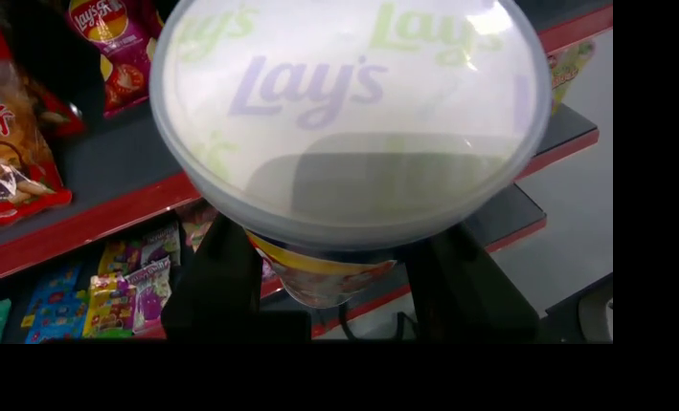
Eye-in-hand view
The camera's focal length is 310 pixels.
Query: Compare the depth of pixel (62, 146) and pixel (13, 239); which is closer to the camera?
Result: Pixel (13, 239).
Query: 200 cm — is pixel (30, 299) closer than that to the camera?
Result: Yes.
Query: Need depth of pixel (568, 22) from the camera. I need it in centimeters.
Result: 42.4 cm.
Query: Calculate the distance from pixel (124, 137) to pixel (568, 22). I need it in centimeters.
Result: 63.5 cm.
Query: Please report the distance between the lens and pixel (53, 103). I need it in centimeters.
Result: 47.4 cm.
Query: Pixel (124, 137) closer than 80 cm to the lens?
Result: Yes.
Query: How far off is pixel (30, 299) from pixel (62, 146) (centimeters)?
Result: 55.2 cm.
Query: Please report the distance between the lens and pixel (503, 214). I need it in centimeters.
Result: 117.8 cm.
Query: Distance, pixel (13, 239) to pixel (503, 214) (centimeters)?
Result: 136.1 cm.
